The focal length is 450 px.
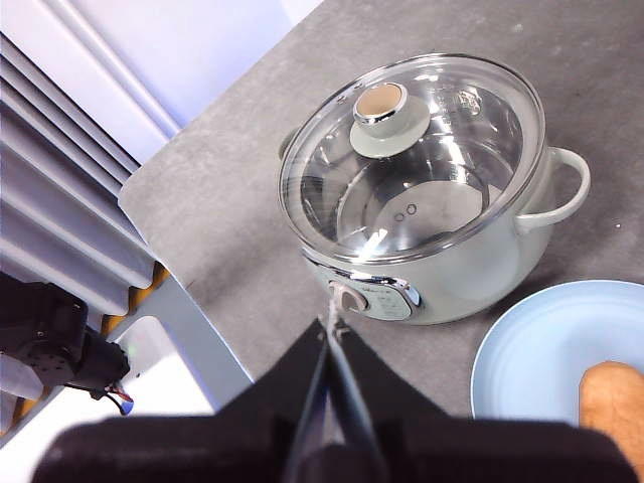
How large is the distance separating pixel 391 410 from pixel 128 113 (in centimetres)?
145.6

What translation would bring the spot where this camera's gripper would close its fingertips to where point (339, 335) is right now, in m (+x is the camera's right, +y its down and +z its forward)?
(0.003, -0.002, -0.019)

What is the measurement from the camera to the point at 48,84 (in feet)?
3.906

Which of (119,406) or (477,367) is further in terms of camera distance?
(119,406)

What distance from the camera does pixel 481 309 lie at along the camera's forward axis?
40.9cm

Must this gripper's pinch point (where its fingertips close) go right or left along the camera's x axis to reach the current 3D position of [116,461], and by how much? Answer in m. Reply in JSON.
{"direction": "left", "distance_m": 0.024}

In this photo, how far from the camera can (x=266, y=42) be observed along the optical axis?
1489 millimetres

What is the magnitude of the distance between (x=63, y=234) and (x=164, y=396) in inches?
42.27

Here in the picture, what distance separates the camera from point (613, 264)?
0.412 metres

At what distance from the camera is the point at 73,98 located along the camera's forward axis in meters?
1.243

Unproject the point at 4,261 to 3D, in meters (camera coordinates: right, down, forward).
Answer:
(-0.960, 0.062, 1.342)

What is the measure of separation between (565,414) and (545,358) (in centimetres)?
4.5

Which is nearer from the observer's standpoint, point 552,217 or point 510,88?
point 552,217

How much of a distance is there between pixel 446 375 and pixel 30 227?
1.414 metres

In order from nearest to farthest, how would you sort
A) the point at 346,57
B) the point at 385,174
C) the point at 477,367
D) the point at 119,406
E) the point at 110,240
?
the point at 477,367, the point at 385,174, the point at 119,406, the point at 346,57, the point at 110,240

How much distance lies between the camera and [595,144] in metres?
0.485

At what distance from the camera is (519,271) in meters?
0.393

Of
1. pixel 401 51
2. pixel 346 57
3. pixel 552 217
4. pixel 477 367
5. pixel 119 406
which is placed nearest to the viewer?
pixel 552 217

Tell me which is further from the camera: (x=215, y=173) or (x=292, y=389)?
(x=215, y=173)

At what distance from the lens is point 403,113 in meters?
0.357

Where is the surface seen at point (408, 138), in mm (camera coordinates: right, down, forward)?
(62, -82, 363)

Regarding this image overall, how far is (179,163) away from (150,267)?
105.9 centimetres

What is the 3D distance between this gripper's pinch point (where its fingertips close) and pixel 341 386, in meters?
0.034

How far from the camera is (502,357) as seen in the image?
393 mm

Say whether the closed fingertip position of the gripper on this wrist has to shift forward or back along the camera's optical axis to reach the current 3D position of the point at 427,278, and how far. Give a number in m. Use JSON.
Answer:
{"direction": "forward", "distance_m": 0.224}

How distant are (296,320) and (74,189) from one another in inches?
45.78

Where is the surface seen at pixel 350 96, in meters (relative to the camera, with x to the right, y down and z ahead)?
(0.021, -0.143, 0.452)
